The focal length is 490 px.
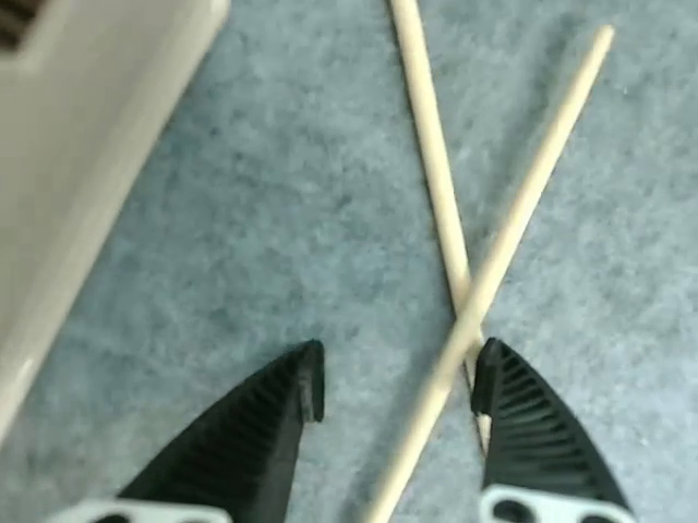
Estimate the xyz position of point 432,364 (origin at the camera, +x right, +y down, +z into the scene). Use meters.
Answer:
(0.019, 0.028, 0.134)

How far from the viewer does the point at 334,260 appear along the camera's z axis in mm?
127

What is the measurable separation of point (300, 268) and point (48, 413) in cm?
7.1

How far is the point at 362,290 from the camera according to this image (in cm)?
12.9

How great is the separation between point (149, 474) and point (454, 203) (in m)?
0.089

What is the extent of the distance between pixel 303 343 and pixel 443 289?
4.0 cm

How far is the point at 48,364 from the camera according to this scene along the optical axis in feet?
0.392

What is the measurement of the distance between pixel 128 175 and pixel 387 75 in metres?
0.067

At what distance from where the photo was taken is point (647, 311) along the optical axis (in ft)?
0.458

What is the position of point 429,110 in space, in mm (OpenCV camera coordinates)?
(17, -37, 121)

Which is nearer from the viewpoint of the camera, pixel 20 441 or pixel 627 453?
pixel 20 441

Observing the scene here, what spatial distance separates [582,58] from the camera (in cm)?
12.7

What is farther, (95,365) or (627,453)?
(627,453)

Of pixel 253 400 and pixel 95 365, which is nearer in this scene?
pixel 253 400

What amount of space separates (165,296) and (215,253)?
0.016 metres

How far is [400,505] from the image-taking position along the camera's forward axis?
0.137m

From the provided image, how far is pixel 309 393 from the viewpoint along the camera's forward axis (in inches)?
4.26

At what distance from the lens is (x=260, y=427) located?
9.3 centimetres

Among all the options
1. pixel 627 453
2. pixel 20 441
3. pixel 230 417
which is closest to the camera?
pixel 230 417

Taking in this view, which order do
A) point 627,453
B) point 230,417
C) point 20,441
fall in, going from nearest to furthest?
point 230,417 → point 20,441 → point 627,453

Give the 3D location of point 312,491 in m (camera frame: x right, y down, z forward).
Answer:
(-0.013, 0.063, 0.134)

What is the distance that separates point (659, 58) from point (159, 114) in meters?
0.129

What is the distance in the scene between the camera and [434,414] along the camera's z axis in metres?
0.132
